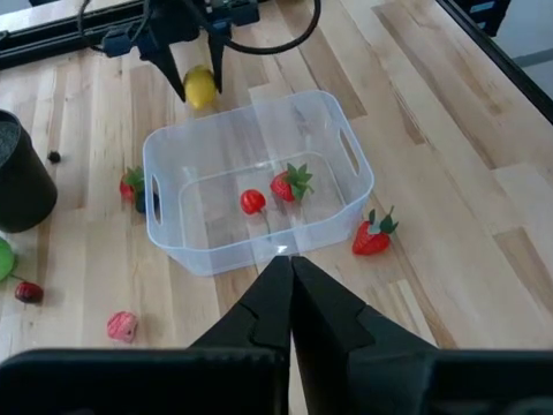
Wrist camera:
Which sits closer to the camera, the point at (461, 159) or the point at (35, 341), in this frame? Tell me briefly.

The point at (35, 341) is nearer the lens.

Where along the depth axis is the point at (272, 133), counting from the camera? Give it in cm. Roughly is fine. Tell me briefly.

It's about 45 cm away.

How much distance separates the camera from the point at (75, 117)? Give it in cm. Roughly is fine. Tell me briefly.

It's roughly 51 cm from the lens.

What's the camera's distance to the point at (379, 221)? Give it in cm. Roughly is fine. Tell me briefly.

Estimated at 37 cm.

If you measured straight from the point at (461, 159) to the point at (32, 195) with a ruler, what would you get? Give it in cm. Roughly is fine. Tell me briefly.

Around 46 cm.

